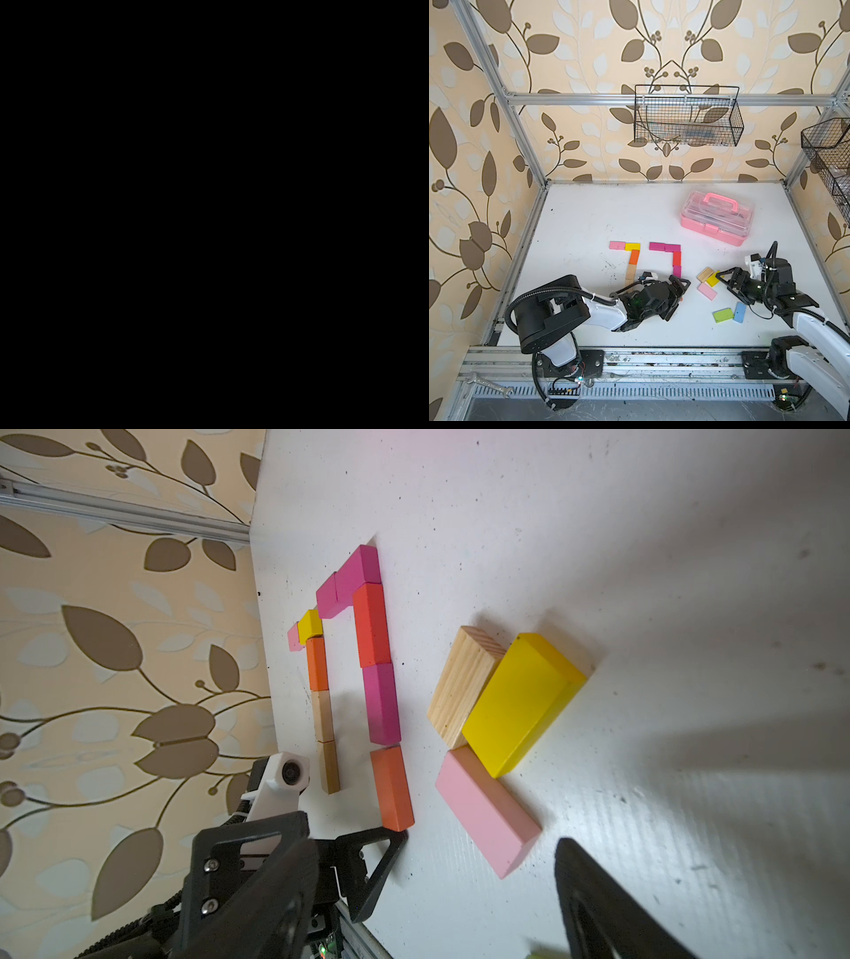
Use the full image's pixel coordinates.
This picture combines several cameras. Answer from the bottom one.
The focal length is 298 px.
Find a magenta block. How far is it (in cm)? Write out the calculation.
Pixel: (382, 704)
Edge pixels: (376, 665), (385, 745)
Span in the image = sqrt((385 - 376)**2 + (745 - 665)**2) = 81 px
True span ~ 5.8 cm
Depth = focal length * true span / span in the image = 298 * 5.8 / 81 = 21.3 cm
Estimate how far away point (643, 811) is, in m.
0.11
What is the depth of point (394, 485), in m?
0.20
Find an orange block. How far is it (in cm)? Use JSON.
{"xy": [391, 790], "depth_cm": 22.7}
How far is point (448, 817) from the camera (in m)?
0.19
